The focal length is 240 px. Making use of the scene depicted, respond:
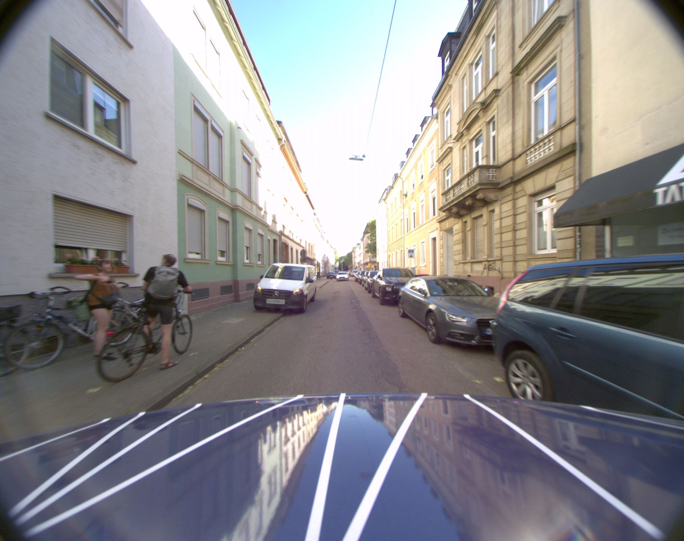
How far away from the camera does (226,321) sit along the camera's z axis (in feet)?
25.3

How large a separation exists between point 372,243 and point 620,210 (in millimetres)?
44388

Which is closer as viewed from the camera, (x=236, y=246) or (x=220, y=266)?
(x=220, y=266)

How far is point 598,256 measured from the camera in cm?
610

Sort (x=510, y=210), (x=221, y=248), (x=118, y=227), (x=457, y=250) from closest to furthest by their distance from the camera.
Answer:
(x=118, y=227), (x=510, y=210), (x=221, y=248), (x=457, y=250)

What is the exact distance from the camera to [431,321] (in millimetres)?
5114

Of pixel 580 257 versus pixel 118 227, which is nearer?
pixel 118 227

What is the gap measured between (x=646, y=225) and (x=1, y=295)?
1268 cm

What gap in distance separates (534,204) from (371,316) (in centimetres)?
678

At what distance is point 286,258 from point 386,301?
46.5 feet

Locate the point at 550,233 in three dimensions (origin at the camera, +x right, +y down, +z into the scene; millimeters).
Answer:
(6665, -1288, 7729)

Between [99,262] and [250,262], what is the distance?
7.35 m

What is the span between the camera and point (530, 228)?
826 cm

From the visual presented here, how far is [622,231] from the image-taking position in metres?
5.78

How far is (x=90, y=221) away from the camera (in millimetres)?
5021

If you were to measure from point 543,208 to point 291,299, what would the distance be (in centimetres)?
930

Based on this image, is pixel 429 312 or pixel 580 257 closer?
pixel 429 312

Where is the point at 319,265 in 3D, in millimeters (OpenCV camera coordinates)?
(-4598, -1434, 46123)

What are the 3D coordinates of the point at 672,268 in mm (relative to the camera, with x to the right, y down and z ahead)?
(7949, -103, 5797)

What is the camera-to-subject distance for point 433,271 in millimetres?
17771

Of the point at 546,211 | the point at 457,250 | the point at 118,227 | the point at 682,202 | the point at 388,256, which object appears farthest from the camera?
the point at 388,256

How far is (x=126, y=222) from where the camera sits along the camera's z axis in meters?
5.69

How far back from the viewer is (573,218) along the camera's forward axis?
5.43m
